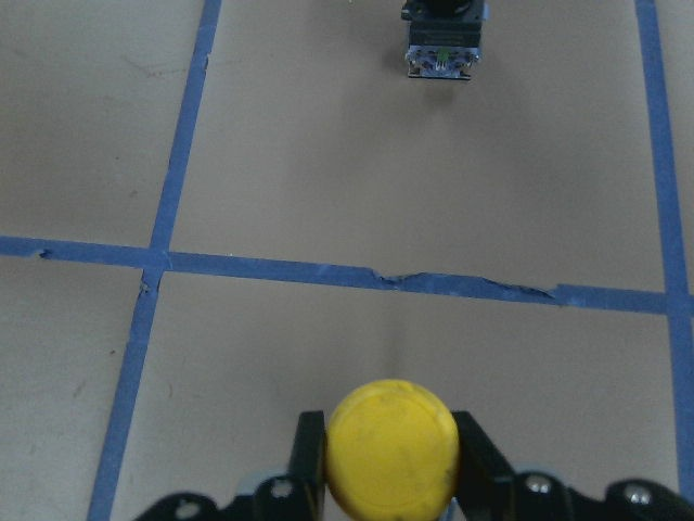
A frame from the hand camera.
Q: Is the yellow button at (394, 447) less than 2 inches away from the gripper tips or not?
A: Yes
